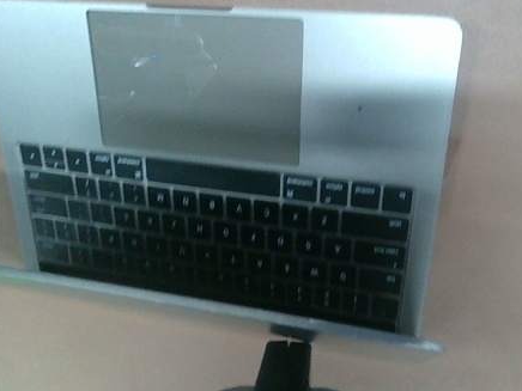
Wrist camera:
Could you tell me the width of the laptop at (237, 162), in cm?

19.8 cm

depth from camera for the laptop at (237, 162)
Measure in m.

0.284 m

